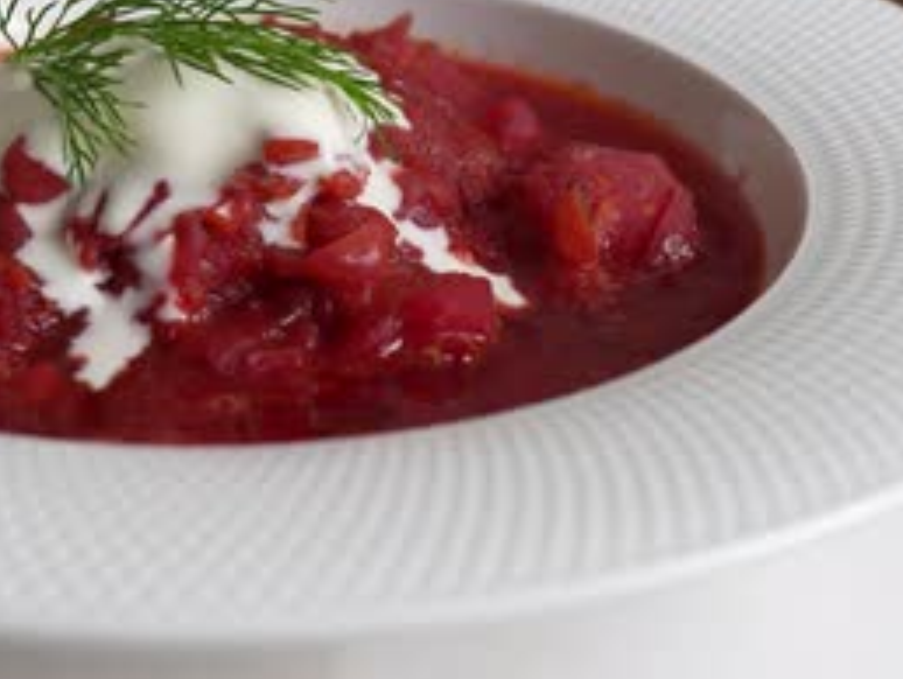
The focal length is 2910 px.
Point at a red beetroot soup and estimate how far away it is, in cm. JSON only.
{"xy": [243, 295], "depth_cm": 45.6}
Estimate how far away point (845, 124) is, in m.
0.479
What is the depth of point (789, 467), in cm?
37.9
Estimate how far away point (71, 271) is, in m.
0.455
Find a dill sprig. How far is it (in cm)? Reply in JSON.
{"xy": [180, 33], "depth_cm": 47.2}
